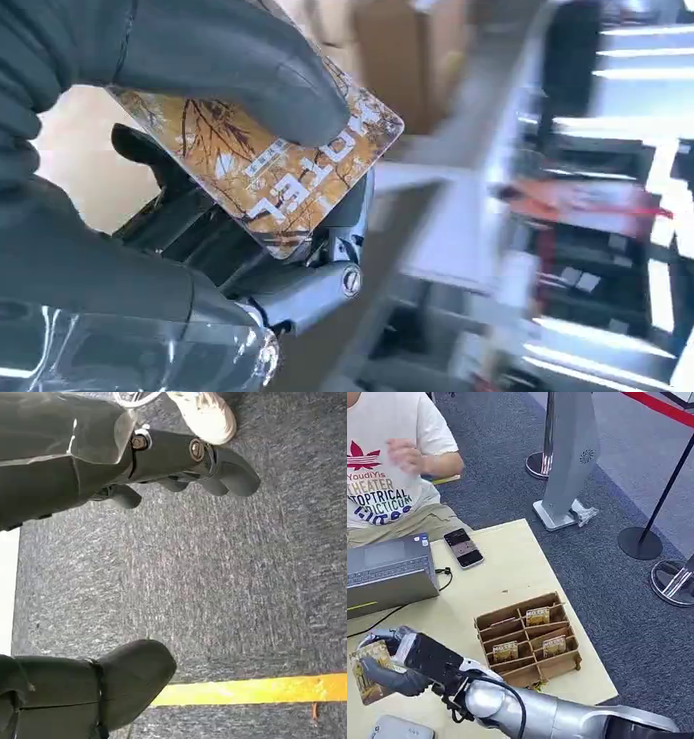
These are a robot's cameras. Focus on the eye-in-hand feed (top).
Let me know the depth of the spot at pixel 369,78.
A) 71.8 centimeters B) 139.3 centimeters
A
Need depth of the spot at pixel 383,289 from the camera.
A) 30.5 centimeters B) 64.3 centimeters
A
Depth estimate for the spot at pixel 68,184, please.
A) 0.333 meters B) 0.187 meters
A
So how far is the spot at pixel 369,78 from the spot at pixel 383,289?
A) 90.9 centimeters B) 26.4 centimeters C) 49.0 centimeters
C
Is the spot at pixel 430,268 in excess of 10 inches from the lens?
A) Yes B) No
A
